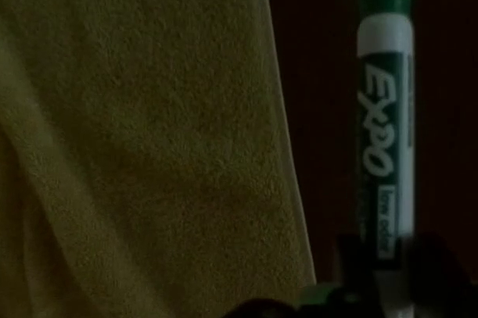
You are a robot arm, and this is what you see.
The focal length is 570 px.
the dark green label at [380, 66] est. width:
0.012 metres
the dark green label at [380, 66] len:
0.060 metres
lens-to-dark green label at [380, 66] distance:
0.160 metres
